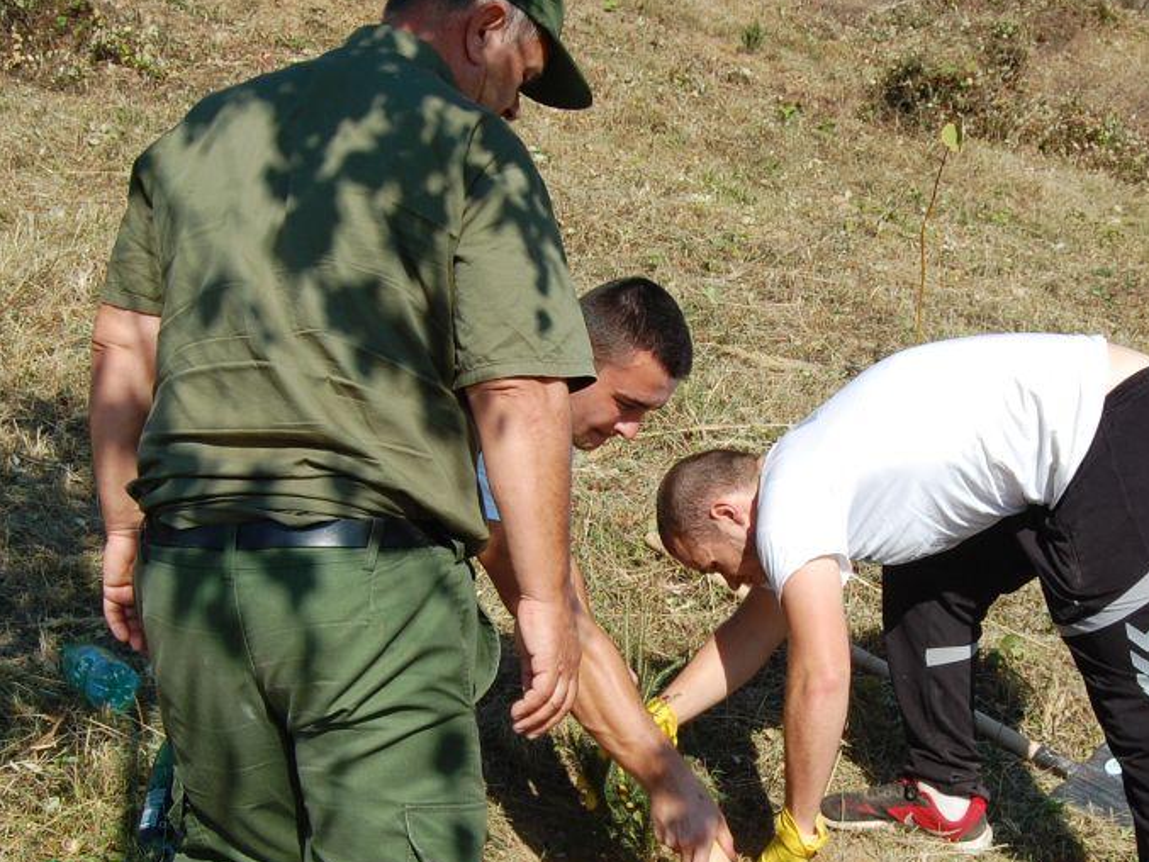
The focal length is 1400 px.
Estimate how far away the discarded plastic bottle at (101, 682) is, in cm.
346.7
